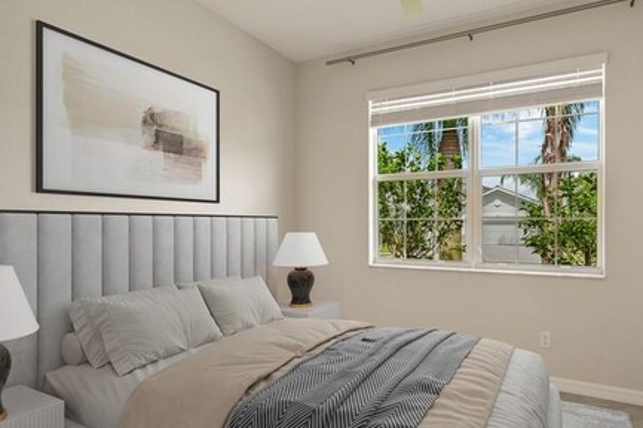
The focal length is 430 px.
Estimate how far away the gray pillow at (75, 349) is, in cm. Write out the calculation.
Edges: (73, 332), (73, 365)
Actual span ≈ 16.5 cm
Span in pixels = 365 − 332 = 33 px
Distance from the camera = focal length × actual span ÷ span in pixels = 430 × 16.5 ÷ 33 = 215.0 cm
